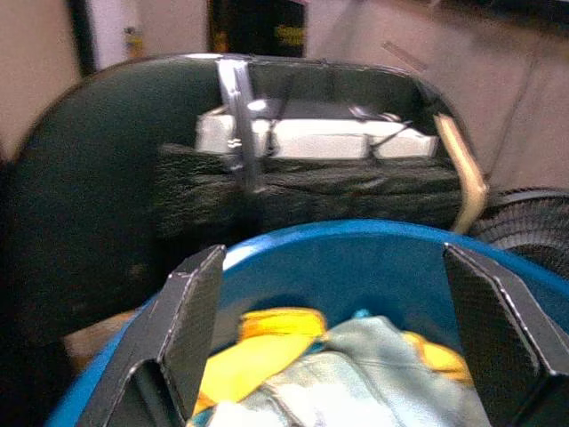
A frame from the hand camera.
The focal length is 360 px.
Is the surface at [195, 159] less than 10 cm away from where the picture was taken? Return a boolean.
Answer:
false
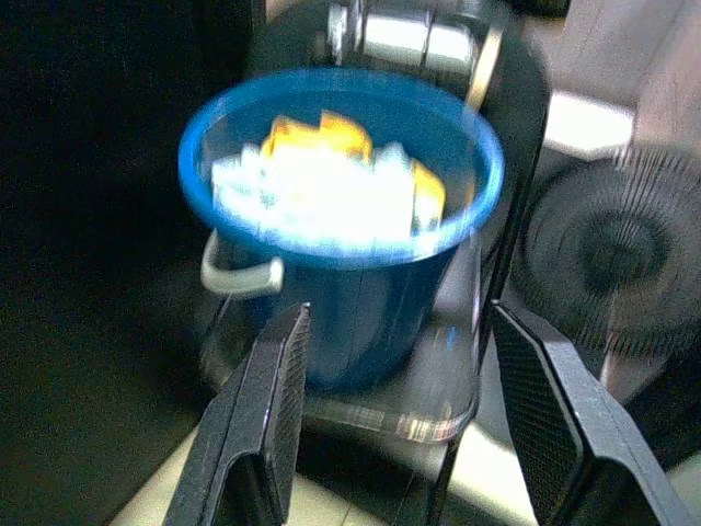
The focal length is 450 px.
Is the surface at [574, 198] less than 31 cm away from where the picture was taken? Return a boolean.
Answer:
false
